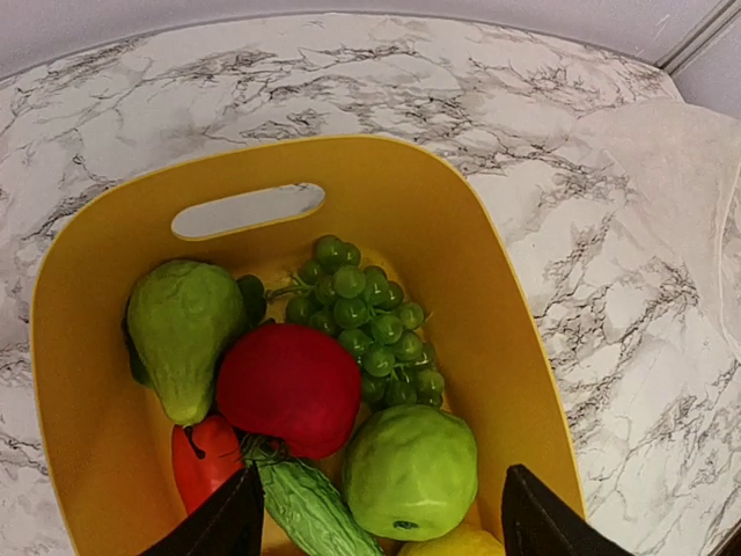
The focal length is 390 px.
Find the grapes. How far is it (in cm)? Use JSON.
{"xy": [359, 314], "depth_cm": 22.1}
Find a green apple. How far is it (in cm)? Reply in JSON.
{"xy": [411, 469], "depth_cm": 17.6}
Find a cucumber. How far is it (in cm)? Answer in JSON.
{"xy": [307, 510], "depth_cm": 18.7}
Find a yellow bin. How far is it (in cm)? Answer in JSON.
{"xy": [510, 301], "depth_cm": 17.1}
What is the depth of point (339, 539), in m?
0.18
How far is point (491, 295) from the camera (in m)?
0.18
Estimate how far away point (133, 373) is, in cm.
19.8
